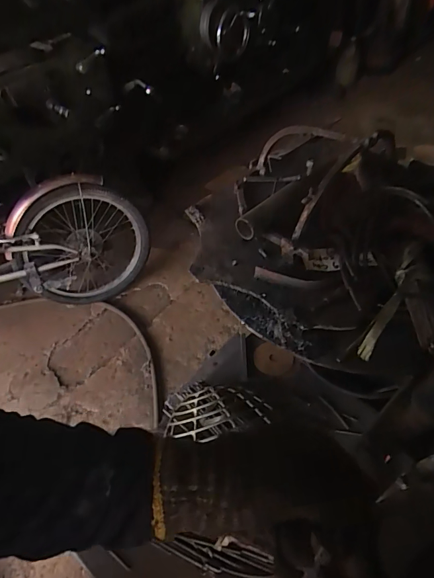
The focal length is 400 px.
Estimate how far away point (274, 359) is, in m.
0.796
